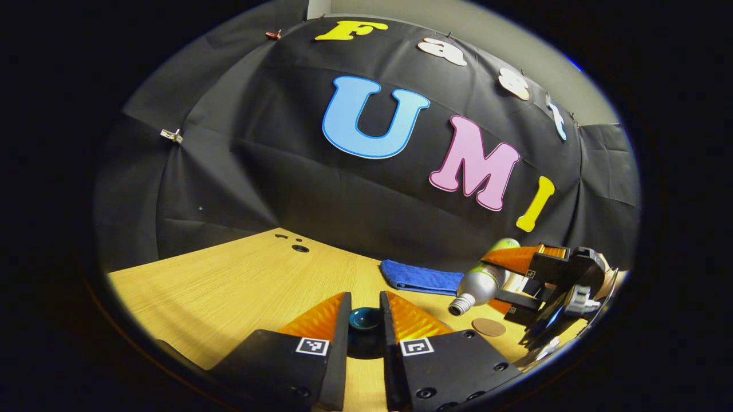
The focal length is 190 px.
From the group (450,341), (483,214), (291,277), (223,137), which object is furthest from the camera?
(483,214)

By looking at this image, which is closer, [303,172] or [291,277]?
[291,277]

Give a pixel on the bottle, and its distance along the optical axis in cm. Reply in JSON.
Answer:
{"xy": [481, 284], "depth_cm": 19.7}

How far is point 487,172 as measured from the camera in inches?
24.69

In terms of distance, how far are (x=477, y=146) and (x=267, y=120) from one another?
81.4cm

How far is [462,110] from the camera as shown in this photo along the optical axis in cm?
57.6

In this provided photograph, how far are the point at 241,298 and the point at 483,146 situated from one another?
0.884m

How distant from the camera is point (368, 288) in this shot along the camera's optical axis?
0.411 metres

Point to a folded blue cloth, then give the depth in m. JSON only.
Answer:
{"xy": [421, 276], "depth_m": 0.526}

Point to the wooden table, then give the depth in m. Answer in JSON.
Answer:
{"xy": [229, 292], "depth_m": 0.189}

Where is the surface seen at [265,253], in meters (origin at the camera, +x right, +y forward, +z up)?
(-0.268, 0.406, -0.124)

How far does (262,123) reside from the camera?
0.531 m

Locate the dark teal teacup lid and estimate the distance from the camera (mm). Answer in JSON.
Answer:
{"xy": [365, 319], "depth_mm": 108}

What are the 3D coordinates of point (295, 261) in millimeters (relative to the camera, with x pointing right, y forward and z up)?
(-194, 434, -149)

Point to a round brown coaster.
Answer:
(488,328)

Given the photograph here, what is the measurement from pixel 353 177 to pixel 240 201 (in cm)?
45.0

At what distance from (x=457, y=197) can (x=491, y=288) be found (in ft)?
1.709

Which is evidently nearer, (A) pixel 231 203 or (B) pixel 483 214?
(A) pixel 231 203

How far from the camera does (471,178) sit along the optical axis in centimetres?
63.4

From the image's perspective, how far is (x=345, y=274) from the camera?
463 millimetres

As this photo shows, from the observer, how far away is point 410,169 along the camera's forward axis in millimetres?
628

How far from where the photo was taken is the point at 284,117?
54.5cm
